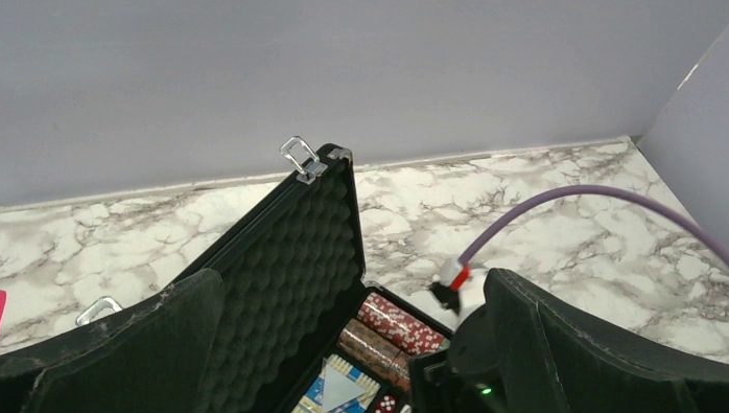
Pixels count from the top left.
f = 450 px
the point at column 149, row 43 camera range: 51.6 cm
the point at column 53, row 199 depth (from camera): 65.4 cm
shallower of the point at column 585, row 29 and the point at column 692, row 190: the point at column 585, row 29
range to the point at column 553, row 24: 62.4 cm
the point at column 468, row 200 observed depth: 72.7 cm
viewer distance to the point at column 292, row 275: 45.3 cm
